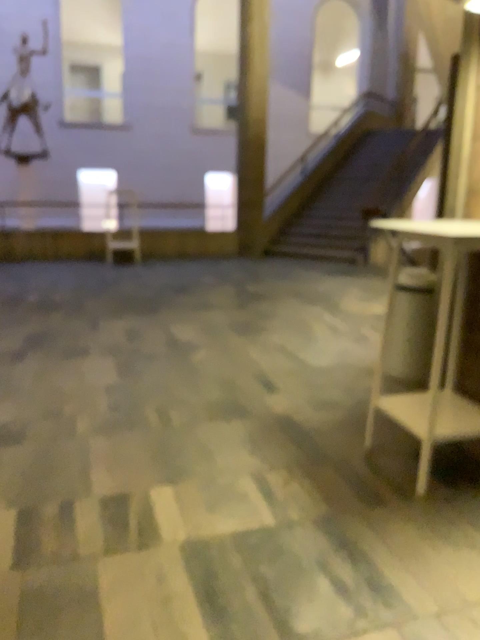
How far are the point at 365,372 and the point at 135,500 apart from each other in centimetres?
226

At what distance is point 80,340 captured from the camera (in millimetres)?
4672

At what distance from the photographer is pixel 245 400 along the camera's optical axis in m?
3.54

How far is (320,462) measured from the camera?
9.03 ft

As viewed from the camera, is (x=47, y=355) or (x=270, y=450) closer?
(x=270, y=450)

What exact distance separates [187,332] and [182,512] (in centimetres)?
272

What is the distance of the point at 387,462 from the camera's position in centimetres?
275

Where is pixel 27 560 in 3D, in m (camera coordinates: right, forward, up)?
(-0.78, 2.00, -0.91)

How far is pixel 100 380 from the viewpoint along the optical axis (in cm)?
380

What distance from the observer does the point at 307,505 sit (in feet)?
7.81

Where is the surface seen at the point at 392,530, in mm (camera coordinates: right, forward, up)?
(627, 2221, -886)

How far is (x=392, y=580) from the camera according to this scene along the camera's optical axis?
1.94m

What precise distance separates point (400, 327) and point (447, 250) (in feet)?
4.86

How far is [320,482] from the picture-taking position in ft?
8.41

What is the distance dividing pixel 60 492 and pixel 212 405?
122 centimetres

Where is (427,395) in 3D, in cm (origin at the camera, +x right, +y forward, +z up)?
(90, 260, -39)

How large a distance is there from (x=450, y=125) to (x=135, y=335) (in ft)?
10.00

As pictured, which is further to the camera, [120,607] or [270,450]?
[270,450]

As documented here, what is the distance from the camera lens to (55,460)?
8.90ft

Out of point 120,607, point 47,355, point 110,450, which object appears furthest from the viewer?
point 47,355

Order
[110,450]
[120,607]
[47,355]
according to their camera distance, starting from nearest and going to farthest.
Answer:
[120,607]
[110,450]
[47,355]

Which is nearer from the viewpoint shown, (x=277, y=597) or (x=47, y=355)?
(x=277, y=597)

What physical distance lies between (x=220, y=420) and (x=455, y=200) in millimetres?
1811
